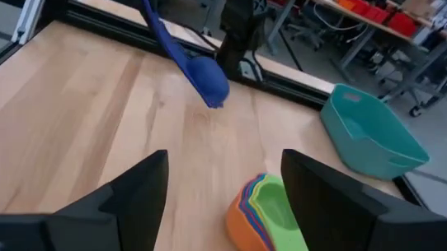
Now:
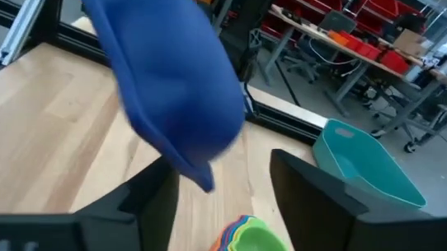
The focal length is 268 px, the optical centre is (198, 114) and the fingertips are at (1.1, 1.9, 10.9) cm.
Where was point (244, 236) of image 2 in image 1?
[263, 191]
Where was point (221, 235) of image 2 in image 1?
[241, 190]
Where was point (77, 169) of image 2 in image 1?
[103, 137]
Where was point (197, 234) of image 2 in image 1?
[217, 190]
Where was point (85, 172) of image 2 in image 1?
[111, 140]
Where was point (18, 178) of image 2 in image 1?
[53, 147]
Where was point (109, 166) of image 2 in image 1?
[132, 135]
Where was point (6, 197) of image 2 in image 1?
[45, 165]
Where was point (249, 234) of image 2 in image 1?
[267, 189]
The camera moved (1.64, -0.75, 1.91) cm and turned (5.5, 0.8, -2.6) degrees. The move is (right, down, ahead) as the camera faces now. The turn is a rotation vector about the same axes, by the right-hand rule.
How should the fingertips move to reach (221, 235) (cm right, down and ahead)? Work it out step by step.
Same point in image 1: (241, 190)
Lens distortion: small
Without the rotation = (241, 190) rotated by (-5.5, -0.8, 2.6) degrees = (234, 220)
Parallax in y = 220 - 235 = -15 px
Pixels from centre = 220 - 114 = 106 px
Depth = (focal length * move down - pixels from centre * move ahead) / parallax = (268 * (-0.75) - 106 * 1.91) / (-15) = (-201 - 202.46) / (-15) = -403.46 / (-15) = 26.9 cm
Right of the camera: about 2.4 cm
Down from the camera: about 12.3 cm
Offset = (right, down, depth) - fingertips = (2.4, 12.3, 26.9) - (1.1, 1.9, 10.9) = (1.3, 10.4, 16.0) cm
If I closed now, would that point be between the fingertips? no
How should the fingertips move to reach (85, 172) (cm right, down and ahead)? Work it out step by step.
Same point in image 1: (111, 140)
Lens distortion: small
Without the rotation = (111, 140) rotated by (-5.5, -0.8, 2.6) degrees = (104, 162)
Parallax in x = 104 - 85 = 19 px
Pixels from centre = 104 - 198 = -94 px
Depth = (focal length * move right - pixels from centre * move ahead) / parallax = (268 * 1.64 - (-94) * 1.91) / 19 = (439.52 - (-179.54)) / 19 = 619.06 / 19 = 32.6 cm
Right of the camera = (x - centre x) * depth / focal length = (85 - 198) * 32.6 / 268 = -13.7 cm
Down from the camera = (y - centre y) * depth / focal length = (172 - 114) * 32.6 / 268 = 7.1 cm
Offset = (right, down, depth) - fingertips = (-13.7, 7.1, 32.6) - (1.1, 1.9, 10.9) = (-14.8, 5.2, 21.7) cm
If I closed now, would that point be between the fingertips? no
